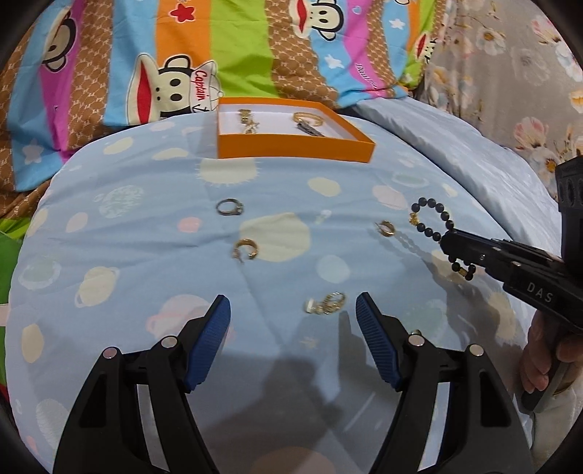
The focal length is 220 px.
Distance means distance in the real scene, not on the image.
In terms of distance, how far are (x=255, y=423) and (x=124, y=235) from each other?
6.51 inches

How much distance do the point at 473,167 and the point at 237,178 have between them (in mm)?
473

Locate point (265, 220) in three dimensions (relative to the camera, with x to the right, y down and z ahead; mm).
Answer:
(-21, -14, 183)

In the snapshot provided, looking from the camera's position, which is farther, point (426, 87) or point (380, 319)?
point (426, 87)

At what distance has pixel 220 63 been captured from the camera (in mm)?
367

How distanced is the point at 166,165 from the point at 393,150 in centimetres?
36.5

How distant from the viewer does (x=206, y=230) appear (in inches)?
6.54

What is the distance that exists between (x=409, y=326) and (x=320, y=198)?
140 mm

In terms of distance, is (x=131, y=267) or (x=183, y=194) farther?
(x=183, y=194)

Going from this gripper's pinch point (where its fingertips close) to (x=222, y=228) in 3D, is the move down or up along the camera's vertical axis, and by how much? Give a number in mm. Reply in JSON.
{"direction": "up", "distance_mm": 41}

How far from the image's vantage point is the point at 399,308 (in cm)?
14.4

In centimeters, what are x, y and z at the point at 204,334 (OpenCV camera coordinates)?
(-3.6, 4.0, 8.1)

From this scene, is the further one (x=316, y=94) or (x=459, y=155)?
(x=316, y=94)

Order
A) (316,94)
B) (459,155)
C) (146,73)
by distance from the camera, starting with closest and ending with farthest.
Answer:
(146,73)
(459,155)
(316,94)

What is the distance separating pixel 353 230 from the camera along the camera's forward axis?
0.191 meters

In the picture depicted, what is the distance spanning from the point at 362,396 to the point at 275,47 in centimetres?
64.0

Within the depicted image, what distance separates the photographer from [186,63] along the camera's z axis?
335 millimetres

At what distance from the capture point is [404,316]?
14.0 cm

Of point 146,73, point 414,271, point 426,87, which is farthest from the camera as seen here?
point 426,87

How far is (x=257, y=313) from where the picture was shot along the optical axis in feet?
0.426

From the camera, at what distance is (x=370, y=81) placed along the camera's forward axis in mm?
554

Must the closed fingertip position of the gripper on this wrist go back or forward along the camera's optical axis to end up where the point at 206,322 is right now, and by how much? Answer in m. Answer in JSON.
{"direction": "back", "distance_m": 0.042}

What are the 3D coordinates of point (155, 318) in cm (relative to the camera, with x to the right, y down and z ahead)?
(-8.3, 5.0, 11.3)

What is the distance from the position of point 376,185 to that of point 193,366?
257mm

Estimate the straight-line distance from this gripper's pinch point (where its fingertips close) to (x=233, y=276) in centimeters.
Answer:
4.1

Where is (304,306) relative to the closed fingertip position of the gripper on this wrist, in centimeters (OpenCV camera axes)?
(0.9, 0.9, 0.7)

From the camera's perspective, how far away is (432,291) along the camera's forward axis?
158 millimetres
